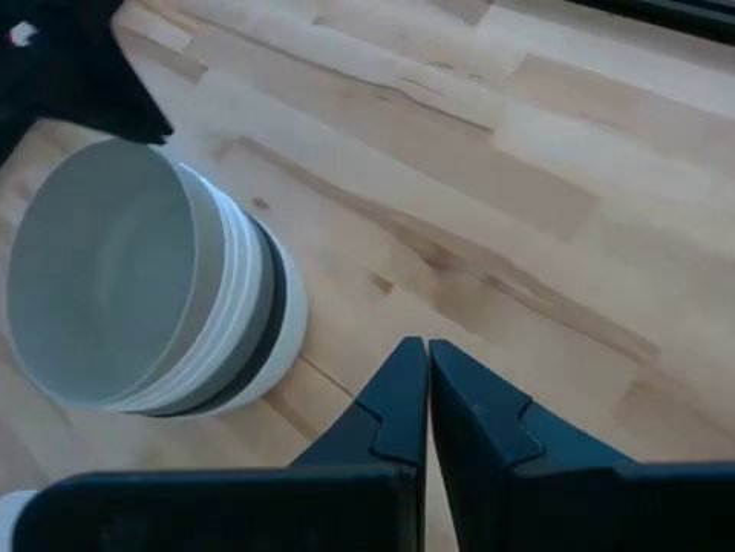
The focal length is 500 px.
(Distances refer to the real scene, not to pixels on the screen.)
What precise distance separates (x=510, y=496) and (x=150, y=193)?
1.088ft

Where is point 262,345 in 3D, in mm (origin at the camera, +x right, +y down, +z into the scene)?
(-66, 44, 322)

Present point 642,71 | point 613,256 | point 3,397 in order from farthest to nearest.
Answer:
point 3,397
point 642,71
point 613,256

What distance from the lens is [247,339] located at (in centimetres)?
30.7

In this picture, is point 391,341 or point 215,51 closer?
point 391,341

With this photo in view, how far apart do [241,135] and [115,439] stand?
29.7 centimetres

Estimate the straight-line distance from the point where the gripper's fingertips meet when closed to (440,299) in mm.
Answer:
261

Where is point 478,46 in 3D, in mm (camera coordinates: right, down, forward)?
(95, -195, 419)

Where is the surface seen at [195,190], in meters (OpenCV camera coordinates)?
(-0.097, -0.048, 0.287)

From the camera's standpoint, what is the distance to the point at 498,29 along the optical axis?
416mm

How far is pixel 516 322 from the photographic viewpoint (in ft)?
1.121

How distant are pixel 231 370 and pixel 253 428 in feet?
0.343

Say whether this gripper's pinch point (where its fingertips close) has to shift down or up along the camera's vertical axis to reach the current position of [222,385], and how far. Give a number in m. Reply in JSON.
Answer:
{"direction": "down", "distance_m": 0.049}

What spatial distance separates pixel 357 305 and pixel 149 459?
0.217 metres

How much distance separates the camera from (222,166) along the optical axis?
488mm

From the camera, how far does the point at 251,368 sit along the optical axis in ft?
1.060

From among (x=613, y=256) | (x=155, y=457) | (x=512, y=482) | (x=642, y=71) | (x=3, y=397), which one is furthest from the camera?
(x=3, y=397)

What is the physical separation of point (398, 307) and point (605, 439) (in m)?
0.164

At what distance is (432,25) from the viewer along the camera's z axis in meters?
0.443

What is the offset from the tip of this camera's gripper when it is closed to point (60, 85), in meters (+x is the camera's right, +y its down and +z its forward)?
(-0.150, -0.102, 0.115)

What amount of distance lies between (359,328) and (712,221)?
0.254 m

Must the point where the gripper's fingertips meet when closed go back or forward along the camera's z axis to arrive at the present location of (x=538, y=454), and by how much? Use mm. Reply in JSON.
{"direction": "back", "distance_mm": 48}

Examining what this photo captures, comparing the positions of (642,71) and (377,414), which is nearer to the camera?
(377,414)

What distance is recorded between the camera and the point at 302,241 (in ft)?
1.403

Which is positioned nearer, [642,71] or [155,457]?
[642,71]

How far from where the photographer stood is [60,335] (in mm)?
331

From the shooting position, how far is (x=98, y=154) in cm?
31.3
